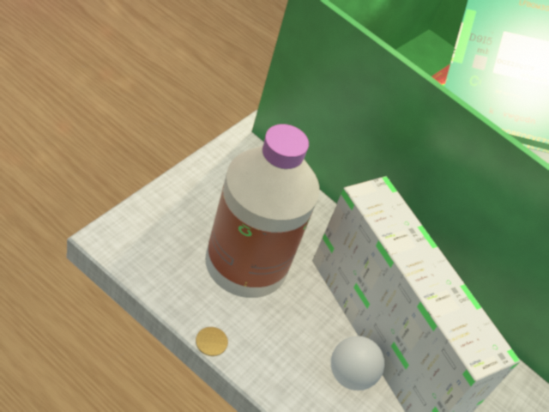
How far does the coin @ column 211, row 341 lie from the point of view of this shot? (in centimetres)
59.1 centimetres
Depth of the surface at column 515, row 349 from the viewer? (in centimetres)
64.2 centimetres
Estimate the distance from the camera to the box @ column 410, row 303. (in centimetres)
55.0 centimetres
